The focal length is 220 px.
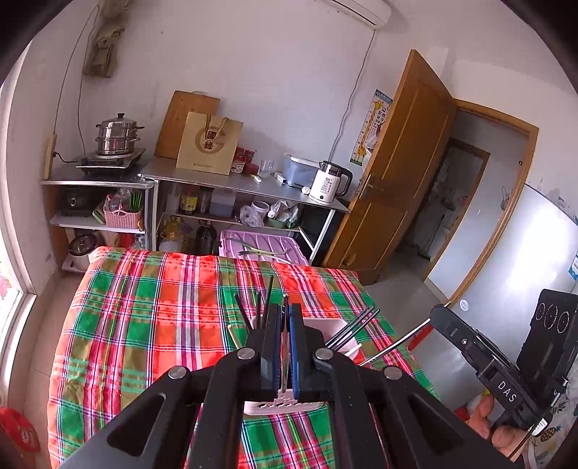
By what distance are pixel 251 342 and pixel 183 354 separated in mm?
310

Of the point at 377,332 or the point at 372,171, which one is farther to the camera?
the point at 372,171

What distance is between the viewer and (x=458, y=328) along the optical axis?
0.129 m

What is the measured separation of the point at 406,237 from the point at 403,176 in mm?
2252

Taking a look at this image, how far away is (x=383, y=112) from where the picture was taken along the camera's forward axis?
1435 mm

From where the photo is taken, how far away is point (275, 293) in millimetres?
532

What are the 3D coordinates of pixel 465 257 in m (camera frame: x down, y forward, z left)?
(0.066, 2.110, -2.229)

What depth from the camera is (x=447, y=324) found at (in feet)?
0.447

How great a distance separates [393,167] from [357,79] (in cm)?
75.2

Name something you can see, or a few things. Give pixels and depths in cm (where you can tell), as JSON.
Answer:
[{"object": "pink plastic utensil basket", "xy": [325, 326]}, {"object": "pale plastered walls", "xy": [271, 90], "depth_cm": 116.7}]

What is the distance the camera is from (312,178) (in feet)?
4.500

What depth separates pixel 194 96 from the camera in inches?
40.03

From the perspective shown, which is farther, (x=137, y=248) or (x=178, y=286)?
(x=137, y=248)

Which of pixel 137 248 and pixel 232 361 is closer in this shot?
pixel 232 361

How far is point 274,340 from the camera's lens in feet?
0.288

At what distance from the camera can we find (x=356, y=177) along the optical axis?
169.8 cm

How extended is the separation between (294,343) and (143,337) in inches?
14.06

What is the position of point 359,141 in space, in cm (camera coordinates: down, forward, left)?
(-89.4, 156.1, -59.2)
